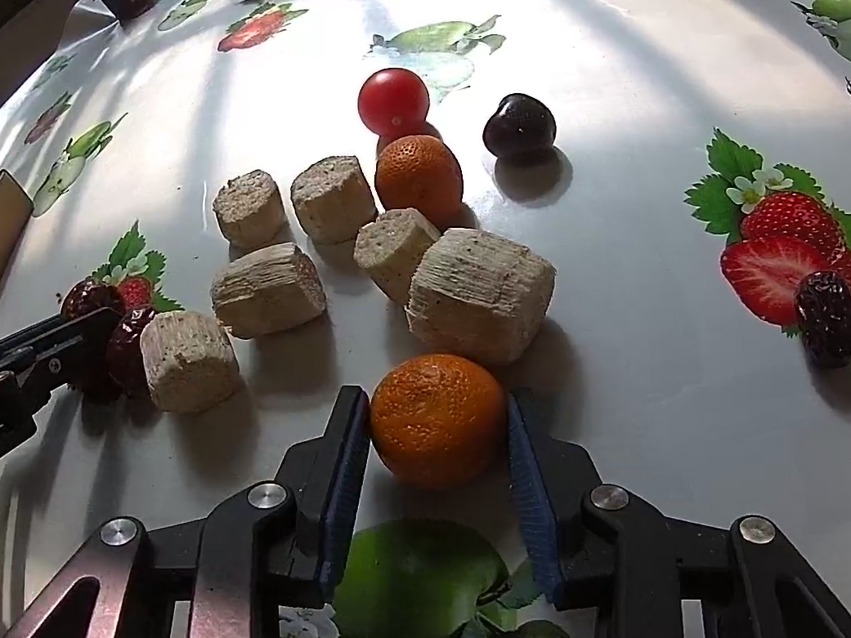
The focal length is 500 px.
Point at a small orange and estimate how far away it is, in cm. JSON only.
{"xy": [436, 419], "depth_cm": 10.2}
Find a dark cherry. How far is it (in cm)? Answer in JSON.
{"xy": [518, 125], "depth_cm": 15.9}
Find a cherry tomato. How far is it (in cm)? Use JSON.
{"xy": [392, 100], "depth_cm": 18.0}
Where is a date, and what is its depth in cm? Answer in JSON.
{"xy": [828, 317], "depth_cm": 9.7}
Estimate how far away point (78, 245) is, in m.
0.216
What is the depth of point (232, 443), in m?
0.134
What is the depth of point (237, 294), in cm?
13.7
